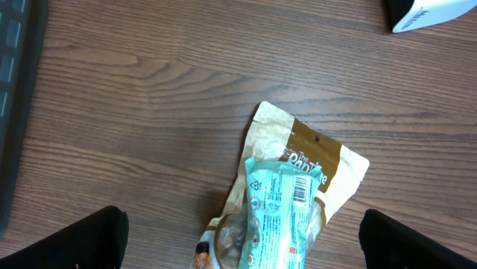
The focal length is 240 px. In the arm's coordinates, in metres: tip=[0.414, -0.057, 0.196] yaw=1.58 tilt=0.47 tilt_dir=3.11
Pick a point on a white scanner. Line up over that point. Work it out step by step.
White scanner: at (431, 11)
Spot straight below the gripper: (235, 165)
Gap right in the image: about 0.204 m
Gap up in the image: about 0.167 m
Image right, in the arm's axes = (cos(yaw), sin(yaw)) = (cos(1.58), sin(1.58)) = (-0.009, 1.000)
Image up, in the arm's axes = (-sin(yaw), cos(yaw)) = (-1.000, -0.009)
Move = gap right * image right + gap up * image up = 0.204 * (-0.009, 1.000) + 0.167 * (-1.000, -0.009) = (-0.169, 0.202) m
Goal = tip + move = (0.414, -0.057) + (-0.169, 0.202) = (0.245, 0.145) m
Distance to move = sqrt((-0.169)^2 + 0.202^2) = 0.263 m
Lined up to begin with (within 0.02 m)? 0.263 >= 0.02, so no
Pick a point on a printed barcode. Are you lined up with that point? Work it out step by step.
Printed barcode: at (301, 190)
Spot straight below the gripper: (235, 165)
Gap right in the image: about 0.066 m
Gap up in the image: about -0.018 m
Image right, in the arm's axes = (cos(yaw), sin(yaw)) = (cos(1.58), sin(1.58)) = (-0.009, 1.000)
Image up, in the arm's axes = (-sin(yaw), cos(yaw)) = (-1.000, -0.009)
Move = gap right * image right + gap up * image up = 0.066 * (-0.009, 1.000) + (-0.018) * (-1.000, -0.009) = (0.017, 0.066) m
Goal = tip + move = (0.414, -0.057) + (0.017, 0.066) = (0.431, 0.009) m
Distance to move = sqrt(0.017^2 + 0.066^2) = 0.068 m
Lined up (within 0.02 m)? 0.068 >= 0.02, so no
